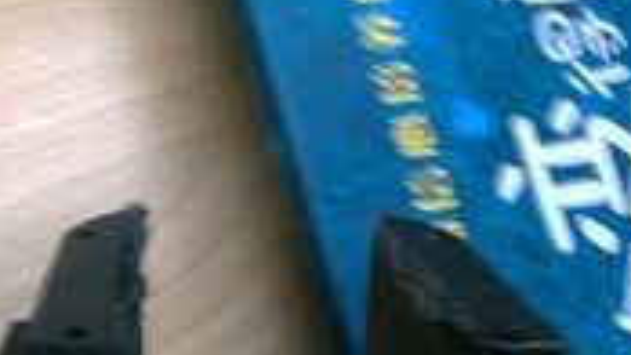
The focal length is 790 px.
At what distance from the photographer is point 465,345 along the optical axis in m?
0.078

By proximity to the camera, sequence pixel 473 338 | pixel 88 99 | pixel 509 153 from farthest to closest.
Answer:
pixel 509 153 > pixel 88 99 > pixel 473 338

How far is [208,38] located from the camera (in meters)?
0.156

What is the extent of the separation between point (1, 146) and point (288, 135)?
0.049 m

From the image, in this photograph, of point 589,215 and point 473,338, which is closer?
point 473,338

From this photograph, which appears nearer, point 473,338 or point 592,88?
point 473,338

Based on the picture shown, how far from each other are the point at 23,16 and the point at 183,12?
3.1 cm

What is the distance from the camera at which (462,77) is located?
0.164 meters

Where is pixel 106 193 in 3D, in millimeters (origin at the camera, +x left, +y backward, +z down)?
(37, -136, 3)

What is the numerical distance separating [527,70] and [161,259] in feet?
0.279

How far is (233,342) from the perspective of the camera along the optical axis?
13.9cm

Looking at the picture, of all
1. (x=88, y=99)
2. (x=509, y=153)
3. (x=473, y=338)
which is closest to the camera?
(x=473, y=338)

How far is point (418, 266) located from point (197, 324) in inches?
2.17

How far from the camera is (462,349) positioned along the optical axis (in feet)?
0.258

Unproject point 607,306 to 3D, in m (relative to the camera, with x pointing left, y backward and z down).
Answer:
(-0.055, -0.160, 0.025)

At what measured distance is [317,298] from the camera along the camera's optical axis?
0.486 feet

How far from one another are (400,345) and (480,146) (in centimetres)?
7.2

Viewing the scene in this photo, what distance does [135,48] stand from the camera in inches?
5.84

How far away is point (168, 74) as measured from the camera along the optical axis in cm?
15.0

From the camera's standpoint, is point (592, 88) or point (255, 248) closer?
point (255, 248)

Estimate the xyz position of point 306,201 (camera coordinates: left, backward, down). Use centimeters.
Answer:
(0.2, -13.5, 0.4)

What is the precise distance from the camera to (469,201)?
15.2 cm
